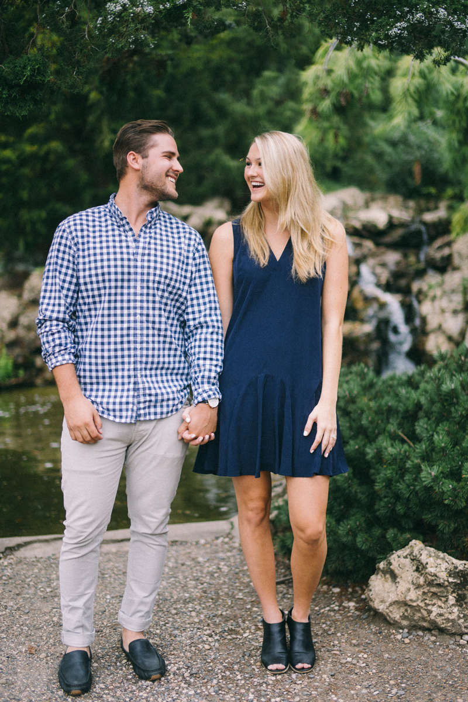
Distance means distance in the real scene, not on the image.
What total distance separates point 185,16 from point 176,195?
795 mm

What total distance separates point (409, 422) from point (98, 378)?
1829mm

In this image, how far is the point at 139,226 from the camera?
233 cm

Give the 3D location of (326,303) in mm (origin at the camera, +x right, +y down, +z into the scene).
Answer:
(361, -186, 2389)

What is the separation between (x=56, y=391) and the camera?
8.58 meters

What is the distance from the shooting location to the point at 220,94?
41.1ft

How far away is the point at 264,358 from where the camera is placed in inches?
90.5

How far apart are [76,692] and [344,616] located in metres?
1.25

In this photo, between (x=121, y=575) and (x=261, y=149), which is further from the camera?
(x=121, y=575)

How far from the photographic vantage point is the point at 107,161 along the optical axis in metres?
10.9

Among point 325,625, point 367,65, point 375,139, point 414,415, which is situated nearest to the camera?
point 325,625

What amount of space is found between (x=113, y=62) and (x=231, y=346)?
1.92m

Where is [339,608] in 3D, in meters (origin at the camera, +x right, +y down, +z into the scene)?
(0.50, 1.23, 2.93)

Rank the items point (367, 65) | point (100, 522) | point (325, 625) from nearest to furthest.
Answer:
point (100, 522), point (325, 625), point (367, 65)

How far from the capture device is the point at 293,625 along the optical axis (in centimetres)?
243

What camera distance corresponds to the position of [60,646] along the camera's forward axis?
2.58 metres

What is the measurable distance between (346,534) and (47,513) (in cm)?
225

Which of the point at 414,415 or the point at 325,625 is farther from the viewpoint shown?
the point at 414,415

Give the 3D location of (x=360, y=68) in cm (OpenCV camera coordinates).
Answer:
(95, -212, 460)

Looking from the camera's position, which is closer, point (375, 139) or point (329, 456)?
point (329, 456)

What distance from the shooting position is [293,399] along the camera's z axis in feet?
7.56

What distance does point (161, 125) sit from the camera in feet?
7.61

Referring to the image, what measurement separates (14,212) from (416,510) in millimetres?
9162
